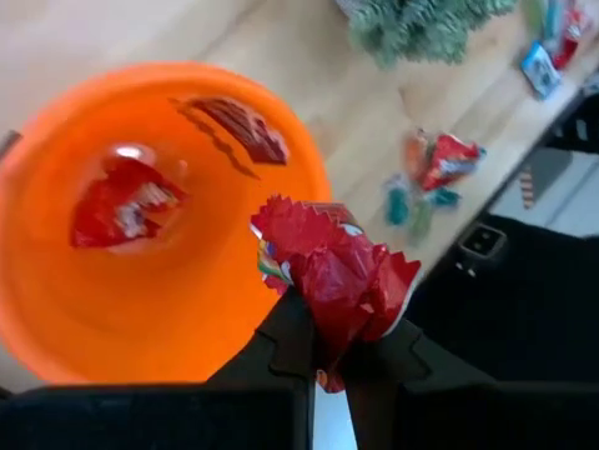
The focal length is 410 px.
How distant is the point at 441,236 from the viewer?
1.715 ft

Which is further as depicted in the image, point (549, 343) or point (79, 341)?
point (549, 343)

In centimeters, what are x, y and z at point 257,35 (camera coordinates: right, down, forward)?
(-3.3, -14.8, 31.7)

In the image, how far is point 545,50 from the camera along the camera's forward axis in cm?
51.1

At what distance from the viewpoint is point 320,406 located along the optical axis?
399 millimetres

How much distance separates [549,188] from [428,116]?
2358 millimetres

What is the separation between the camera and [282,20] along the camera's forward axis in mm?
325

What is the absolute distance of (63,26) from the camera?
24.6cm

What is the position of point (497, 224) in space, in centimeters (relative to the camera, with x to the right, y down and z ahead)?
(26.8, -0.1, 55.3)

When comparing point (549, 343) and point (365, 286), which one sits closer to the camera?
point (365, 286)

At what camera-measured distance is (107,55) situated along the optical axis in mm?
264

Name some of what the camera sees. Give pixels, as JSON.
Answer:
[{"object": "red packet", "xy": [333, 270]}]

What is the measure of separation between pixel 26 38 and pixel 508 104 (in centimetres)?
52.0

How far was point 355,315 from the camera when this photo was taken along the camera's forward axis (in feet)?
0.27

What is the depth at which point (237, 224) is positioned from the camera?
28.8 centimetres

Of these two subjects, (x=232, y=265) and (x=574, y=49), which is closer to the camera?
(x=232, y=265)

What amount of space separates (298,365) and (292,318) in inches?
0.72

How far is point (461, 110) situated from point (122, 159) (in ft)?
1.24
